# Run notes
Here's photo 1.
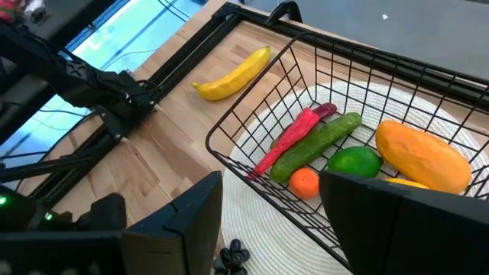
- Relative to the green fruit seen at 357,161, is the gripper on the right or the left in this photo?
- Left
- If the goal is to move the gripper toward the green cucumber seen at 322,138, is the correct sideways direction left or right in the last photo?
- Right
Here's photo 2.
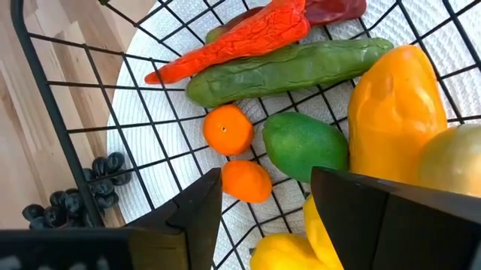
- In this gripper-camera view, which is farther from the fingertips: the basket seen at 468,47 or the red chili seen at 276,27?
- The basket
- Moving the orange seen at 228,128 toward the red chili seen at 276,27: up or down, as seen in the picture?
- Up
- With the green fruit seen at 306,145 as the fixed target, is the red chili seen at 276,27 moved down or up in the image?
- Down
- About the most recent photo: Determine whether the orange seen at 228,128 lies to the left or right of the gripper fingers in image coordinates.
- Left
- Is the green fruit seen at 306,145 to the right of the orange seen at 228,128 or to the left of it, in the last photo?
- Right
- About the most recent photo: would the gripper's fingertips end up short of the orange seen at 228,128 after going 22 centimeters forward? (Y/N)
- N
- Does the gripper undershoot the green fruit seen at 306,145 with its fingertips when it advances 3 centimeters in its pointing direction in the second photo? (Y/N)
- Y
